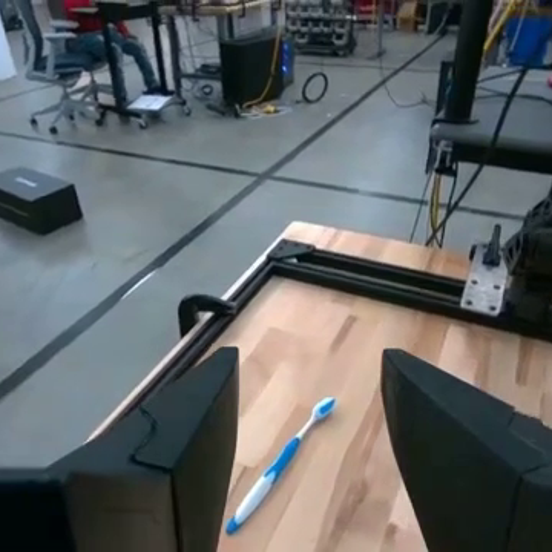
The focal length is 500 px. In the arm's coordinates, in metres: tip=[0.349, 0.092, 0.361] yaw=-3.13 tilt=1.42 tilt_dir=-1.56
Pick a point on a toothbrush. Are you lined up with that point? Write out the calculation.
Toothbrush: pixel (258, 491)
Going straight down, the gripper lands: below the picture
Offset right in the picture ≈ -0.017 m
Offset up in the picture ≈ 0.226 m
Picture right, in the arm's axes = (cos(yaw), sin(yaw)) = (cos(-3.13), sin(-3.13)) = (-1.000, -0.012)
Picture up, in the arm's axes = (-sin(yaw), cos(yaw)) = (0.012, -1.000)
Move = offset right * picture right + offset up * picture up = -0.017 * (-1.000, -0.012) + 0.226 * (0.012, -1.000) = (0.020, -0.226) m
New position = tip + move = (0.349, 0.092) + (0.020, -0.226) = (0.369, -0.134) m
Length of the move = sqrt(0.020^2 + (-0.226)^2) = 0.227 m
Lined up (within 0.02 m)? 0.227 >= 0.02, so no
